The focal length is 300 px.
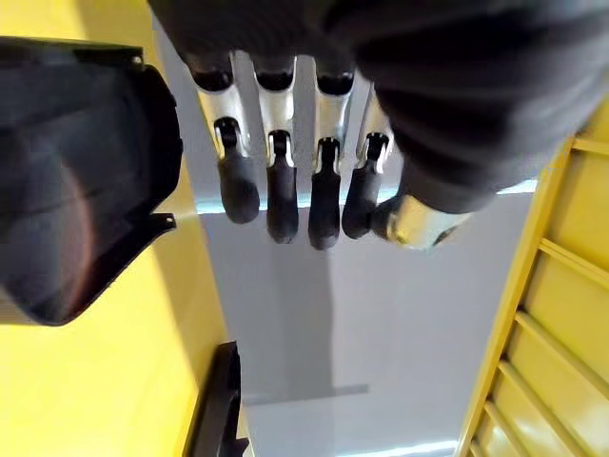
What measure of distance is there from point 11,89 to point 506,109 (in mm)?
205

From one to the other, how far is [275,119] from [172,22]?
0.087 m

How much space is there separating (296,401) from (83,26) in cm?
108.0

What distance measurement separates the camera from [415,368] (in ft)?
3.341

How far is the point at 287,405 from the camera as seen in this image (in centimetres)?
103.9

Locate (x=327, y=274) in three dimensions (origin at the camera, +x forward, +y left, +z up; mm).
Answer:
(855, -49, -83)

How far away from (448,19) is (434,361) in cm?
113.2

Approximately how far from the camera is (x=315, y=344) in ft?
3.111

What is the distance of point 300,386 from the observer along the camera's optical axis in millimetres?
1010

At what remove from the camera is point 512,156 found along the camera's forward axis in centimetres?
5.8

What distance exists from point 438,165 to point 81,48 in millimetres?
238

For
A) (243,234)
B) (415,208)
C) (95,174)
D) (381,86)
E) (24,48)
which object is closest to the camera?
(381,86)

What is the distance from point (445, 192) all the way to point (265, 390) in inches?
42.35

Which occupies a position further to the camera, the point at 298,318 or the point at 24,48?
the point at 298,318

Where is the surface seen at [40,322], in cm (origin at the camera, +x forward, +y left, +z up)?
(15.4, 13.9, -3.9)

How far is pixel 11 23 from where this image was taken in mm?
167

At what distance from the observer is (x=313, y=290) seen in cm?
87.3

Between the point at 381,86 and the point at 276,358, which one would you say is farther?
the point at 276,358

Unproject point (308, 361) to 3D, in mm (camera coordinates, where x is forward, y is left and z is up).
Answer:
(974, 7, -377)

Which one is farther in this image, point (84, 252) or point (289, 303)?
point (289, 303)

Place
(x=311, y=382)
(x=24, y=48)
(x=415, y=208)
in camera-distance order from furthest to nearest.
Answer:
1. (x=311, y=382)
2. (x=24, y=48)
3. (x=415, y=208)

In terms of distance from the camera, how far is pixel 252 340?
920 mm

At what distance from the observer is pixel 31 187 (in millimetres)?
151
